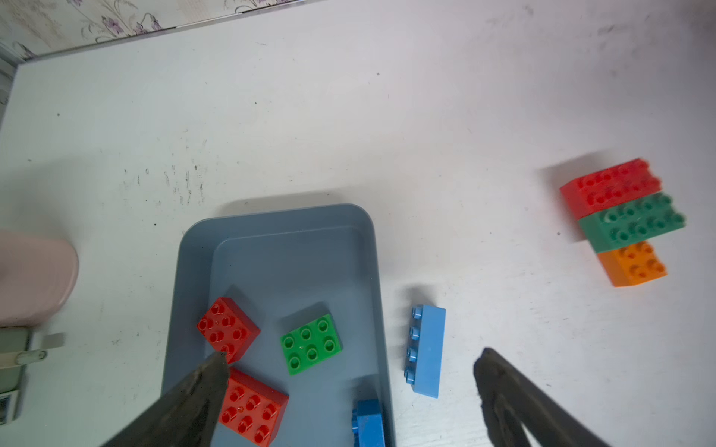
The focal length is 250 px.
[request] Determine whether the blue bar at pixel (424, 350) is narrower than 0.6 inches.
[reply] no
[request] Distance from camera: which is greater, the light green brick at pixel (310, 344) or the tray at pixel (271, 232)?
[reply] the tray
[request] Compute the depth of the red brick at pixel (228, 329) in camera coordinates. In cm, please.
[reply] 23.4 centimetres
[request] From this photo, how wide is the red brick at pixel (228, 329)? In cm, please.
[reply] 5.0 centimetres
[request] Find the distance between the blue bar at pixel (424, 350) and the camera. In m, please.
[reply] 0.206 metres
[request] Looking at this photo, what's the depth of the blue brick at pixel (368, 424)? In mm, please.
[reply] 193 millimetres
